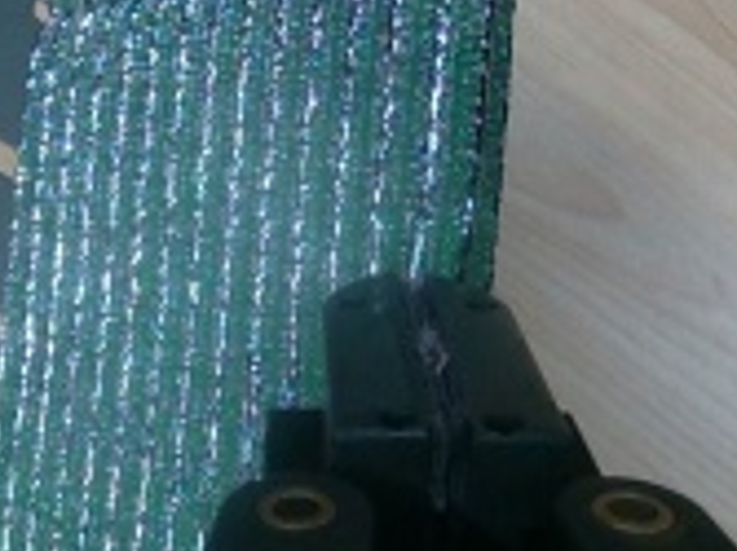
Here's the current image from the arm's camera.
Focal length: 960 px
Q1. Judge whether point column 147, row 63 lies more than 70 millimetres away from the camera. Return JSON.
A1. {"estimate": true}

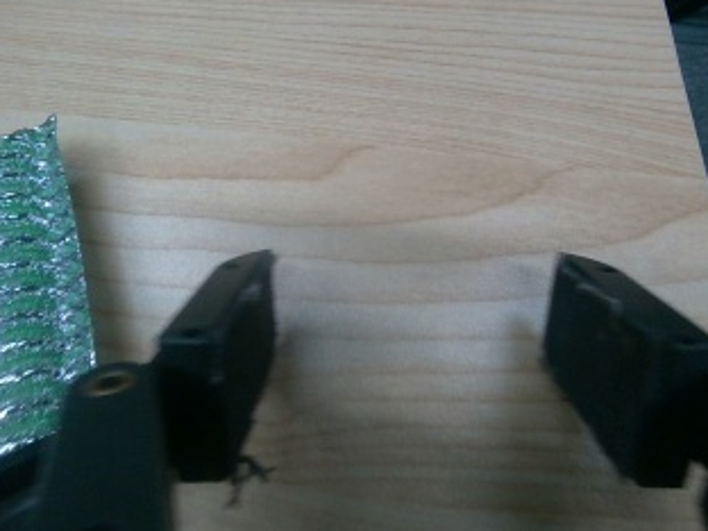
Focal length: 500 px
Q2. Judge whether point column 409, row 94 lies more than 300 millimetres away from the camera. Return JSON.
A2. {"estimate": false}

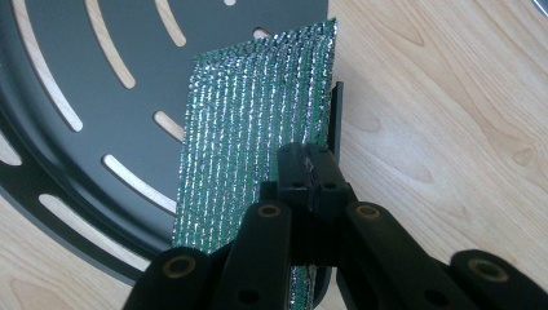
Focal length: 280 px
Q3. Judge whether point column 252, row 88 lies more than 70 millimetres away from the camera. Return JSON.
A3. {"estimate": true}

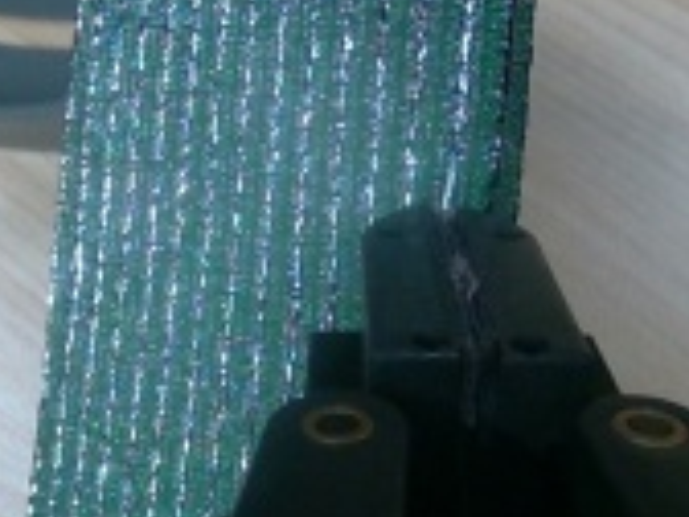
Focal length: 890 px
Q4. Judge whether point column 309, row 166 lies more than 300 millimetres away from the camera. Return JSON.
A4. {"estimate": false}

